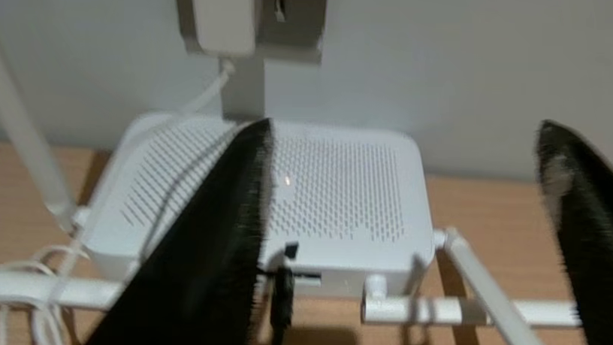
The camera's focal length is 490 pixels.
The surface at (113, 210) appears at a camera distance of 12.1 inches.
The surface at (353, 242) appears at a camera distance of 11.4 inches.
The surface at (299, 276) appears at a camera distance of 11.3 inches.
